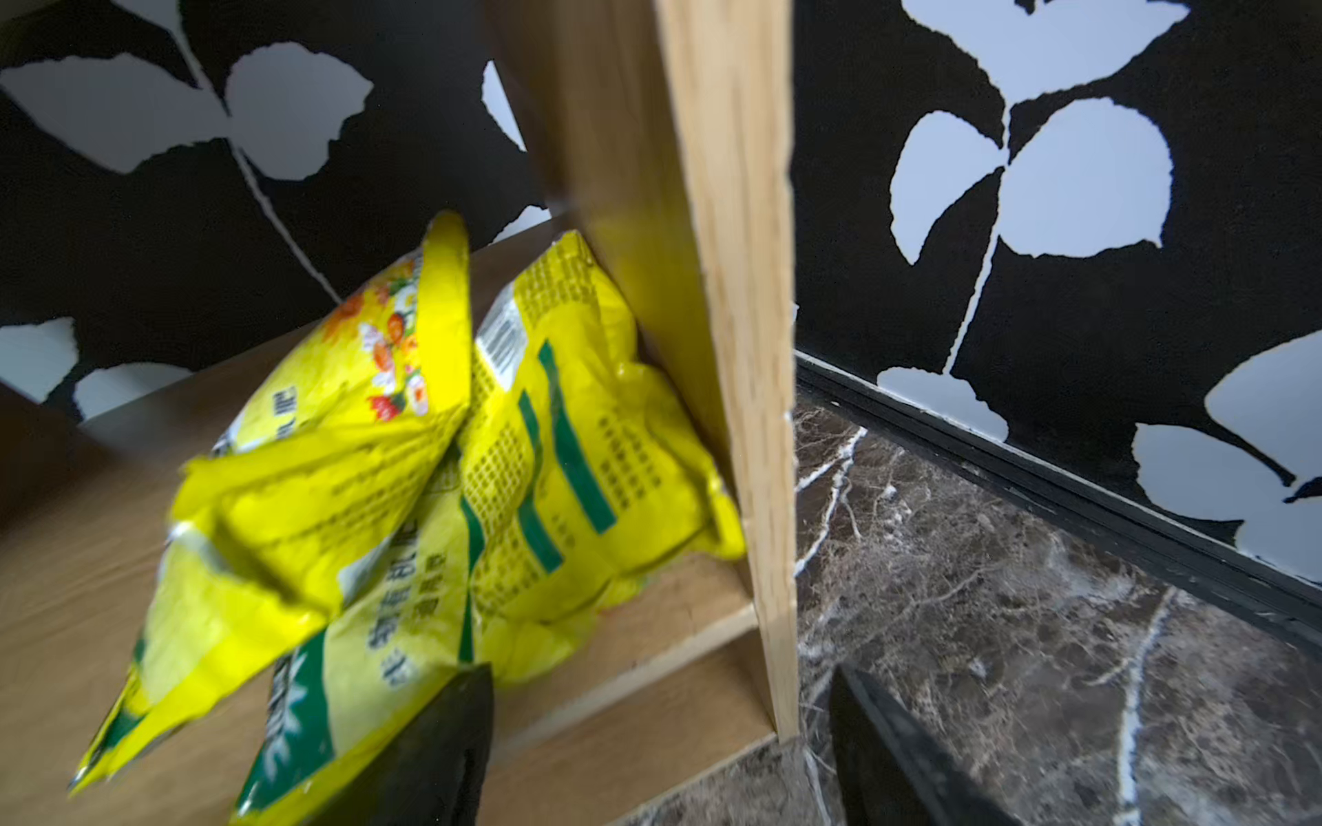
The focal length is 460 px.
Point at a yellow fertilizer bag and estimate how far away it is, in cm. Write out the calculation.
Position in the image: (291, 509)
Endpoints: (212, 454), (358, 589)
Size in the image = sqrt((358 - 212)**2 + (589 - 454)**2) = 199 px
Real size ~ 4.6 cm
Distance from the camera = focal length * real size / size in the image = 460 * 4.6 / 199 = 10.6 cm
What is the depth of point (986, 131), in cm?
26.0
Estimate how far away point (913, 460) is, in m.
0.323
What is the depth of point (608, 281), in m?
0.117
